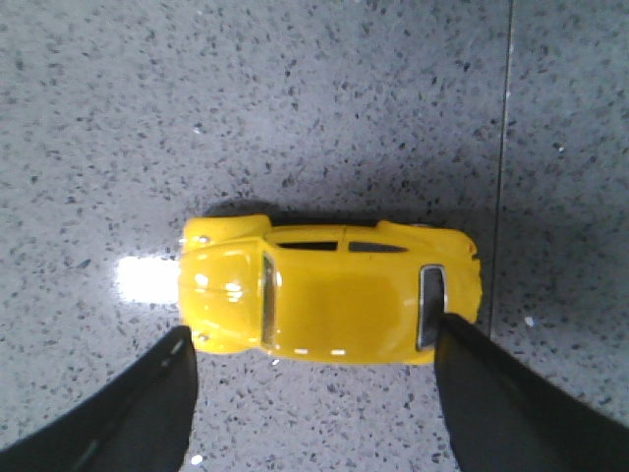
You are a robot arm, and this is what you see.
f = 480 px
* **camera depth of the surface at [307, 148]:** 7.0 inches
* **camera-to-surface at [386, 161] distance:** 6.9 inches
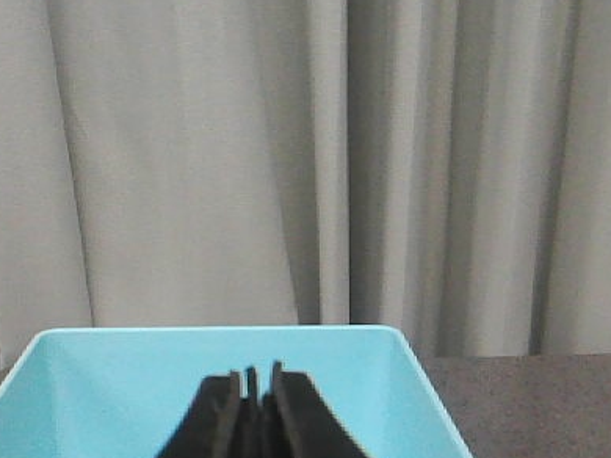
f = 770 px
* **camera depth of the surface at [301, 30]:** 25.4 inches
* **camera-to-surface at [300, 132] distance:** 26.5 inches
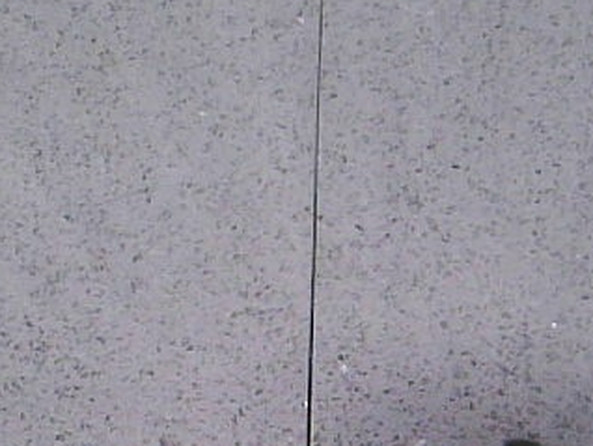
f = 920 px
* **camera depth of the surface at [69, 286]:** 15.3 inches
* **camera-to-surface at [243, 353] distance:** 14.5 inches
